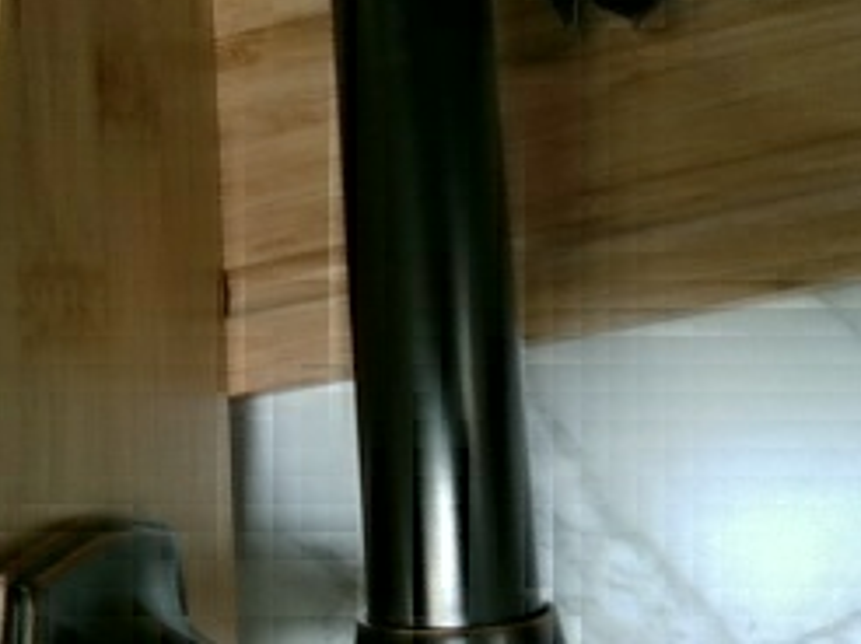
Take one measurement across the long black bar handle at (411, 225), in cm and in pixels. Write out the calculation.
Real size: about 2.0 cm
Edge pixels: (347, 228), (505, 221)
Size in pixels = sqrt((505 - 347)^2 + (228 - 221)^2) = 158 px
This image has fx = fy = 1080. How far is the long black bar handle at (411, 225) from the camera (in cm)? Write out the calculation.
Depth = focal length * real size / size in pixels = 1080 * 2.0 / 158 = 13.7 cm
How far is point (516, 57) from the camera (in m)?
0.202
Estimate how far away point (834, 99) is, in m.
0.190
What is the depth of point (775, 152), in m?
0.191
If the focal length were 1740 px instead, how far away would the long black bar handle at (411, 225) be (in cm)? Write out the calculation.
Depth = focal length * real size / size in pixels = 1740 * 2.0 / 158 = 22.0 cm
